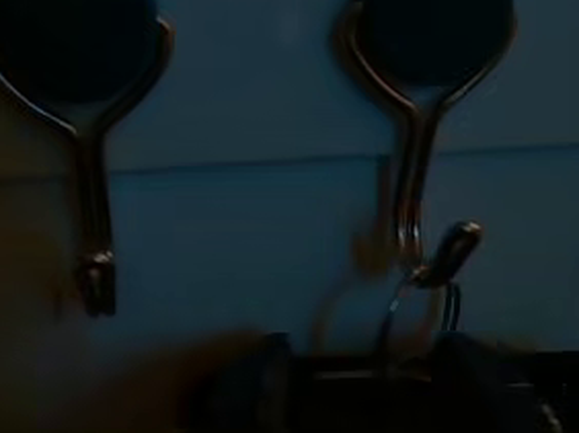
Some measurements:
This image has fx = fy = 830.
[request] How far into the scene is pixel (526, 237), counting from the camera?
[A] 3.6 centimeters
[B] 5.4 centimeters
[C] 12.1 centimeters
[D] 8.1 centimeters
[reply] C
[request] Judge whether pixel (532, 171) lies more than 20 centimeters away from the camera.
[A] Yes
[B] No
[reply] B
[request] How far off is pixel (243, 165) from whoever took this picture?
[A] 11.2 centimeters
[B] 6.9 centimeters
[reply] A
[request] Distance of pixel (29, 195) from the lens?
[A] 18.1 centimeters
[B] 49.4 centimeters
[C] 10.9 centimeters
[D] 29.9 centimeters
[reply] C
[request] the depth at pixel (247, 343)?
[A] 18.1 centimeters
[B] 12.5 centimeters
[reply] B
[request] Say the depth of pixel (366, 200).
[A] 19.1 centimeters
[B] 11.7 centimeters
[C] 31.1 centimeters
[reply] B
[request] How far away from the viewer does pixel (241, 187) sit?
[A] 11.4 centimeters
[B] 6.6 centimeters
[reply] A
